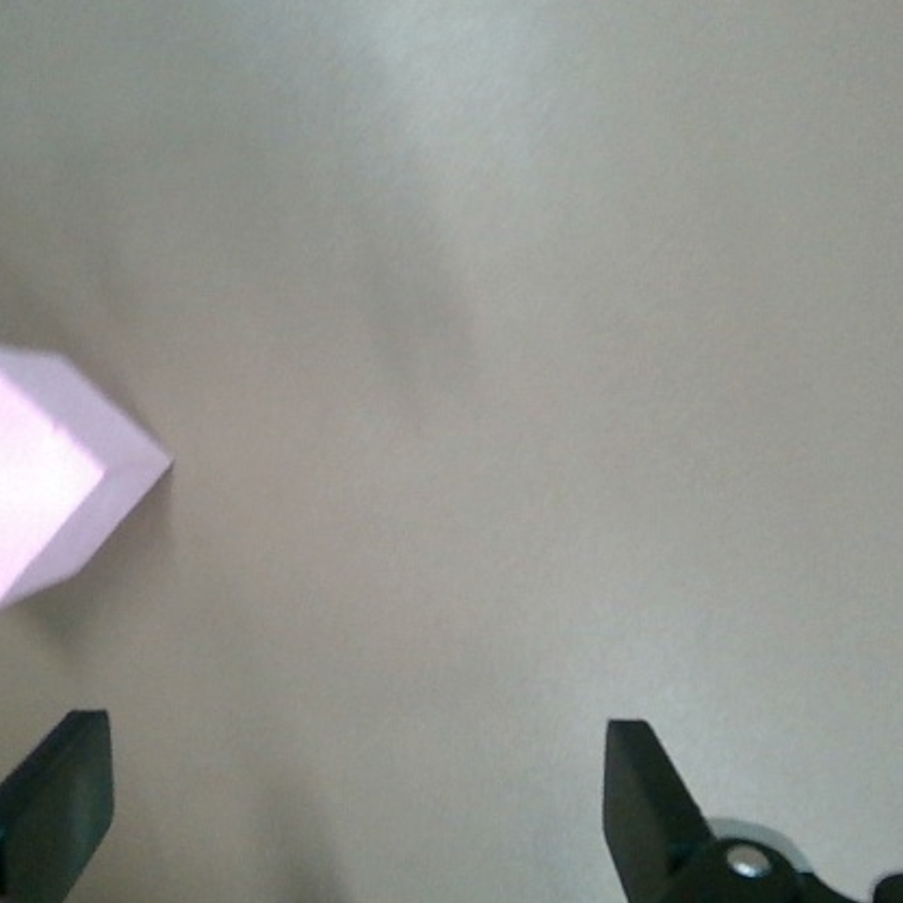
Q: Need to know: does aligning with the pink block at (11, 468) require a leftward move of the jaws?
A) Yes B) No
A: A
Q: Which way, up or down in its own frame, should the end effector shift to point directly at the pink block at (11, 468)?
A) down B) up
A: B
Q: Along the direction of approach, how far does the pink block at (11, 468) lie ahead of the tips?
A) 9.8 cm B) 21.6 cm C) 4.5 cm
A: A
